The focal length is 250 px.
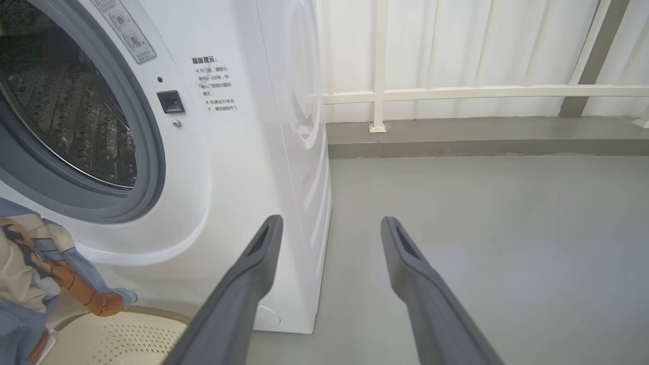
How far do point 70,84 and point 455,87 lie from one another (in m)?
1.18

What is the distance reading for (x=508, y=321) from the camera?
0.46m

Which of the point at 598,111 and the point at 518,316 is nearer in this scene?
the point at 518,316

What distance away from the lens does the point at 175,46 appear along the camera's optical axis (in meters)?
0.20

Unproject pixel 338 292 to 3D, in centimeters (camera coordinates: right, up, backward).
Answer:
(2.8, -24.6, -55.4)

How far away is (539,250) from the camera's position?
58.5 centimetres

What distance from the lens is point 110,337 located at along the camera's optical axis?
17.63 inches

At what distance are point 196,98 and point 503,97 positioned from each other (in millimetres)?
1126

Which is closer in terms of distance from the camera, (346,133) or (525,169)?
(525,169)

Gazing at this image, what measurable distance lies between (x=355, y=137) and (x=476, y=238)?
0.60 metres

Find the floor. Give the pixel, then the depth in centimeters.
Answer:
[506, 243], 61.3 centimeters

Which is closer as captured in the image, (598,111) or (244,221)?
(244,221)

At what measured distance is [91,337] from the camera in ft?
1.42

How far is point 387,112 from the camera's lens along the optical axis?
3.712 feet

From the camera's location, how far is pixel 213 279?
39.1 cm

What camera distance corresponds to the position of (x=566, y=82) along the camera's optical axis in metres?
0.93

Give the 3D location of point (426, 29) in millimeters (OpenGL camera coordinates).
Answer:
(360, 552, -875)

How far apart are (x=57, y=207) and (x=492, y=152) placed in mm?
1230
